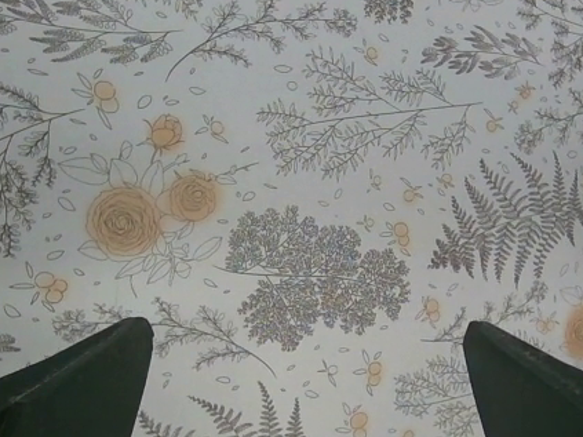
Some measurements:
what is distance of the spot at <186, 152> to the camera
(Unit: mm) 319
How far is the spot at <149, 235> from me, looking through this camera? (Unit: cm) 31
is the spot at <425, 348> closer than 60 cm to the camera yes
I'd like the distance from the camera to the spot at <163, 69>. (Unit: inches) 12
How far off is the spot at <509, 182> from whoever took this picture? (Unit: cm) 40
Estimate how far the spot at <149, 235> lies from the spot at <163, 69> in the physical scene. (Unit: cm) 9
